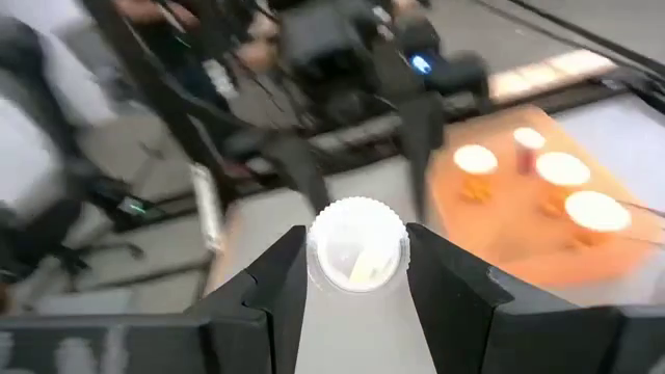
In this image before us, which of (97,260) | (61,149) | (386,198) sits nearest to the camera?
(386,198)

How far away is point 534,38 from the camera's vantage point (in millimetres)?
2265

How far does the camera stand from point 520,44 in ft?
7.443

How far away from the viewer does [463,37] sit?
2624mm

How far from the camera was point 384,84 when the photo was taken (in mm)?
226

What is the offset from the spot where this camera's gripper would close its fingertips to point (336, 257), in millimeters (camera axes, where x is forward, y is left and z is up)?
(-9, 9, -3)

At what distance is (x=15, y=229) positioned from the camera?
187.3 centimetres

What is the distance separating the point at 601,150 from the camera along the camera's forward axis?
18.63 inches

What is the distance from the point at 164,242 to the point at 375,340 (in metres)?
1.969

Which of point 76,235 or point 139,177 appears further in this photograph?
point 139,177

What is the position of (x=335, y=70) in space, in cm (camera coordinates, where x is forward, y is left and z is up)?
(21.3, -0.3, 7.1)

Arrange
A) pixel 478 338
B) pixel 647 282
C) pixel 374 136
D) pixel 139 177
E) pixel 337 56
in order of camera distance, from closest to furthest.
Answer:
pixel 478 338, pixel 337 56, pixel 374 136, pixel 647 282, pixel 139 177

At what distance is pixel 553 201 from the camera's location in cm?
41.7

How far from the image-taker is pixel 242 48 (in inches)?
62.20

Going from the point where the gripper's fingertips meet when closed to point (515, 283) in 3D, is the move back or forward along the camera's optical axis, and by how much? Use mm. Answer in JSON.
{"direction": "back", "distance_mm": 42}

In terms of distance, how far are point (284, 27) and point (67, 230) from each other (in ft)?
8.235

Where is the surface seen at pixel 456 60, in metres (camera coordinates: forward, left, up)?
(0.217, -0.081, 0.079)

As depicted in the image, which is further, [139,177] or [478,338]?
[139,177]

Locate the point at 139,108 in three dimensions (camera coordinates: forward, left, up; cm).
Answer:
(295.9, 168.1, 65.9)

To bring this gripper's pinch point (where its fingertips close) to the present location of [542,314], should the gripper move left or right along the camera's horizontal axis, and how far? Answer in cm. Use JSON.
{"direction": "right", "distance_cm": 2.0}

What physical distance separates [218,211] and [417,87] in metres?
0.493

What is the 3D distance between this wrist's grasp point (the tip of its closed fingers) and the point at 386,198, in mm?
438

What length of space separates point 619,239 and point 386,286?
33.9 centimetres

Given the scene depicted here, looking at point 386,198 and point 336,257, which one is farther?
point 386,198

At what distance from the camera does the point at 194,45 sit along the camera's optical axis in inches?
65.28

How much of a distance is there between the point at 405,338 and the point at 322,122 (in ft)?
0.880

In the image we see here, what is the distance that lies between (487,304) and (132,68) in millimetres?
568
